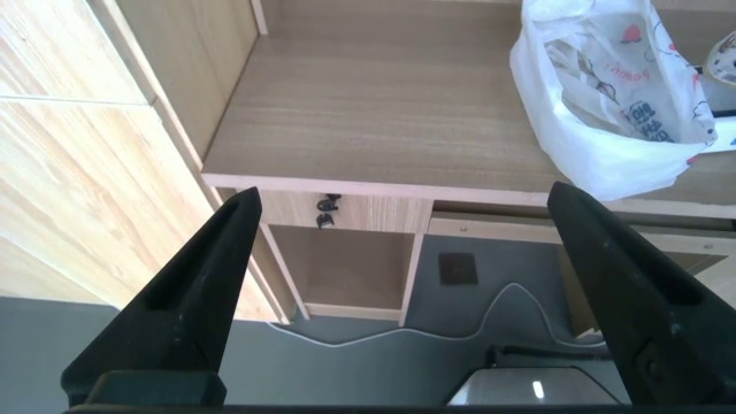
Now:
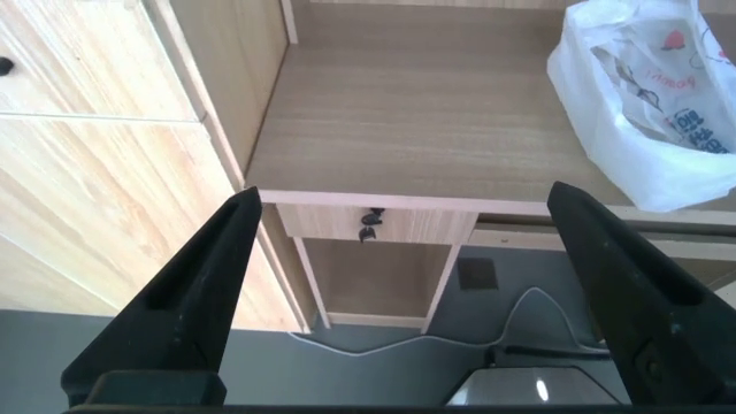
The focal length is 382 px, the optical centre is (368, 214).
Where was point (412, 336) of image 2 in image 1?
[389, 328]
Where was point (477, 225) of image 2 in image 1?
[434, 214]
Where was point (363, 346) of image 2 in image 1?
[341, 338]
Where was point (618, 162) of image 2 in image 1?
[562, 150]
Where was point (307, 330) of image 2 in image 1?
[286, 321]
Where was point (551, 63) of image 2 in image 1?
[512, 56]
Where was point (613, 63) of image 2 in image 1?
[575, 56]
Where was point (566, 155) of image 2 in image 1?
[519, 145]
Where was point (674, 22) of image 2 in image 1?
[631, 16]
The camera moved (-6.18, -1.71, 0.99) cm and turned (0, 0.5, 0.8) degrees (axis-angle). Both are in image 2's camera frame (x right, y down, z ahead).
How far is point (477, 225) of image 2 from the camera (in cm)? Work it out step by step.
Match in image 1: (434, 214)
Lens distortion: small
Without the rotation = (434, 214) rotated by (0, -0.5, -0.8) degrees = (431, 213)
Shift in x = 431 - 477 = -46 px
Pixels from centre = 431 - 368 = 63 px
Depth = (focal length · move right - pixels from centre · move ahead) / shift = (382 · (-6.18) - 63 · 0.99) / (-46) = (-2360.76 - 62.37) / (-46) = -2423.13 / (-46) = 52.7 cm
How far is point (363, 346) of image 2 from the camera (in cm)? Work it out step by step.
Match in image 1: (341, 338)
Lens distortion: small
Without the rotation = (341, 338) rotated by (0, -0.5, -0.8) degrees = (339, 338)
Shift in x = 339 - 363 = -24 px
Pixels from centre = 339 - 368 = -29 px
Depth = (focal length · move right - pixels from centre · move ahead) / shift = (382 · (-6.18) - (-29) · 0.99) / (-24) = (-2360.76 - (-28.71)) / (-24) = -2332.05 / (-24) = 97.2 cm
